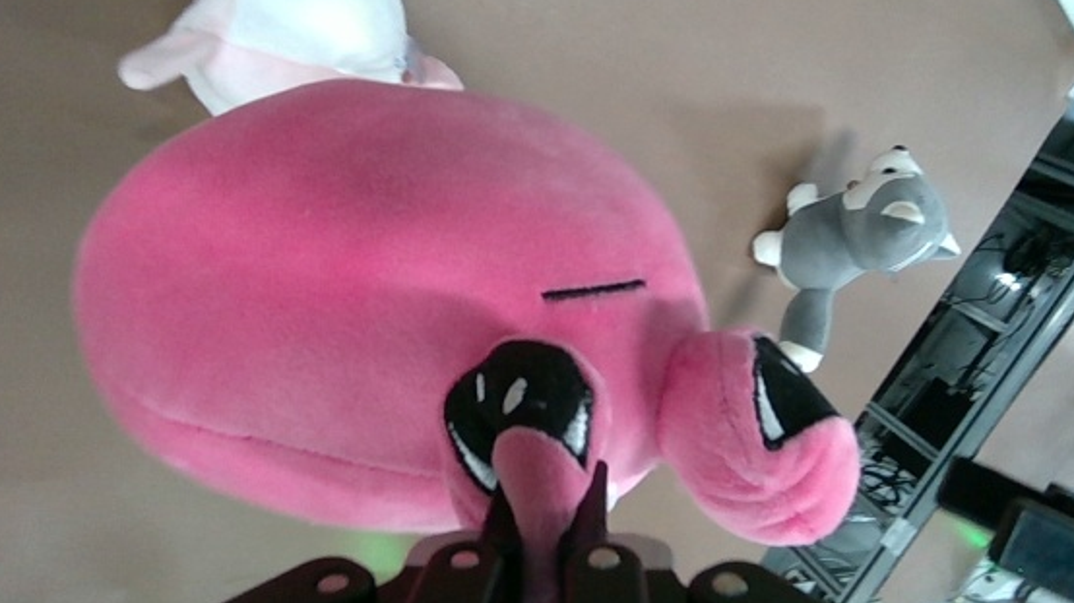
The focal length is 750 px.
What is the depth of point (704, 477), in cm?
18.3
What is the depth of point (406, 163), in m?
0.191
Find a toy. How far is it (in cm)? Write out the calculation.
Pixel: (361, 299)
Opposite edges: (129, 172), (825, 532)
Size in the image = sqrt((825 - 129)^2 + (532 - 172)^2) = 784 px
Actual size: about 19.6 cm
Distance = focal length * actual size / size in the image = 750 * 19.6 / 784 = 18.8 cm
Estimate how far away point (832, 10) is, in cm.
76.6
